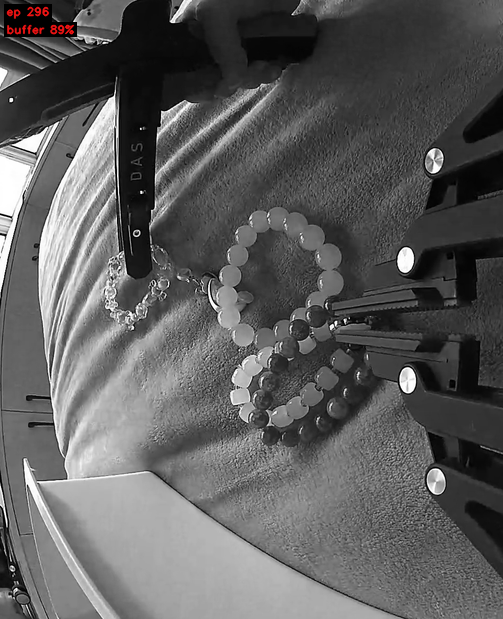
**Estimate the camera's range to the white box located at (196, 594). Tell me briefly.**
It's roughly 9.6 cm from the lens.

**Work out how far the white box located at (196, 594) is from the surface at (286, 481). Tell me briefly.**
I get 7.1 cm.

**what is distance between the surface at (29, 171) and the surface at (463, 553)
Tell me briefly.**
The distance is about 241.1 cm.

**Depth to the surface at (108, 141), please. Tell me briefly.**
Looks like 36.0 cm.

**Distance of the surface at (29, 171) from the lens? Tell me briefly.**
Roughly 161.3 cm from the viewpoint.

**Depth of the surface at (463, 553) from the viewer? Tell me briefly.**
I'd estimate 7.6 cm.

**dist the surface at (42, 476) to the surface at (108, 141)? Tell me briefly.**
About 81.5 cm, straight-line.

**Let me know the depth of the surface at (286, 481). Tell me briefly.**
That's 14.0 cm.

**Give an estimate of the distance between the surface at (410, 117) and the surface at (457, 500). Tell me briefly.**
Around 14.9 cm, point to point.

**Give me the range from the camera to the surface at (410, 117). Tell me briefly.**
The depth is 11.6 cm.

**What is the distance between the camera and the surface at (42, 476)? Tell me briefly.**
Maybe 64.7 cm.

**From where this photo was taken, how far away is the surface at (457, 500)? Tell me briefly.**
5.1 cm from the camera.

